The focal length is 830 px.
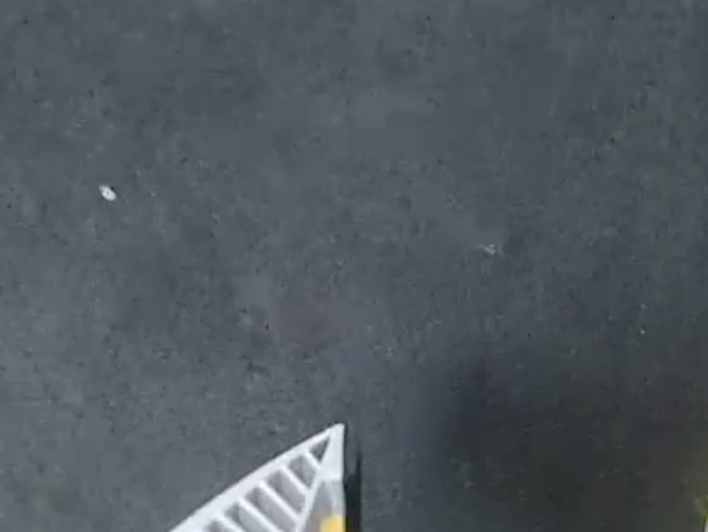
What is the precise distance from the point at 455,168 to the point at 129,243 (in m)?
0.059

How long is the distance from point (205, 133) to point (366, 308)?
4.1 centimetres

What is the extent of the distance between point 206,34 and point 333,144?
0.094 feet

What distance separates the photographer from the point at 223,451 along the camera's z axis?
149 millimetres

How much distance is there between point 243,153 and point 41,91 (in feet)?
0.121

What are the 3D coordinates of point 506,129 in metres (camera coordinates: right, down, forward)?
(0.026, -0.023, 0.144)

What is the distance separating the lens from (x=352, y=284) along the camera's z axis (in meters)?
0.147

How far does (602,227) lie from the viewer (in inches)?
5.63

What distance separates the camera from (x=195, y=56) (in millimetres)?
149

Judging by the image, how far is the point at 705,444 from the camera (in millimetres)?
142

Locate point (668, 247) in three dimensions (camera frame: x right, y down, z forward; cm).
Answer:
(5.4, -0.3, 14.2)

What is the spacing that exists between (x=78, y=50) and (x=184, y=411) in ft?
0.214

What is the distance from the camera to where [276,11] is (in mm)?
148

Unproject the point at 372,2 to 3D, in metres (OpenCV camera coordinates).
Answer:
(0.003, -0.045, 0.146)

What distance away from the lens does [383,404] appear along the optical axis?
147mm

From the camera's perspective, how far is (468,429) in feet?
0.476

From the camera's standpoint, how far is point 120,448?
151 millimetres

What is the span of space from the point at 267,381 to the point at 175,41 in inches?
2.40
